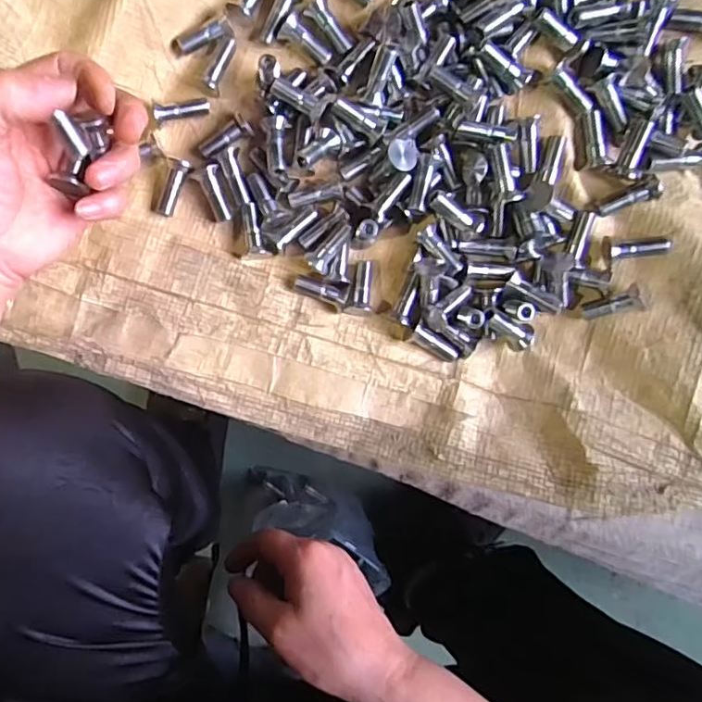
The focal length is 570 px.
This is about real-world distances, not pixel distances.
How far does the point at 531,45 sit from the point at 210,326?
270mm

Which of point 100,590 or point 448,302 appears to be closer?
point 100,590

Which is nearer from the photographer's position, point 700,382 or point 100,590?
point 100,590

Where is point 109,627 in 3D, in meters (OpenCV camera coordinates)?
(-0.142, 0.162, 0.333)

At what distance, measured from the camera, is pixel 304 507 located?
67.4cm

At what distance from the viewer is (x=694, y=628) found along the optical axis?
75.2 centimetres

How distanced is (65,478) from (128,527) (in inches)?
2.02

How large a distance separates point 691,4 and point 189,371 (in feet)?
1.324

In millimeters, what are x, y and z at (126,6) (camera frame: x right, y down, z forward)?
(-130, -199, 312)

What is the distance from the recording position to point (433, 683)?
0.307 metres

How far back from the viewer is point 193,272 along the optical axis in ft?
1.155

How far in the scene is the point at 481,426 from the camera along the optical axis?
14.73 inches

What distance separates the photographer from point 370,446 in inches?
14.78

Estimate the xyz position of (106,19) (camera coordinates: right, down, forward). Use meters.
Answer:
(-0.142, -0.192, 0.313)

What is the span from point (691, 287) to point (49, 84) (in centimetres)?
37.0

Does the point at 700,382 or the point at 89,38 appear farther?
the point at 700,382

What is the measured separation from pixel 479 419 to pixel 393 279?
0.105 metres

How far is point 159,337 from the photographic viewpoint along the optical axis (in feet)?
1.145

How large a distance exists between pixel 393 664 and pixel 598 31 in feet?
1.281

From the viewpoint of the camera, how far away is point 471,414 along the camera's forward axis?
37.3cm

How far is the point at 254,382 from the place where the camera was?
36.5 centimetres
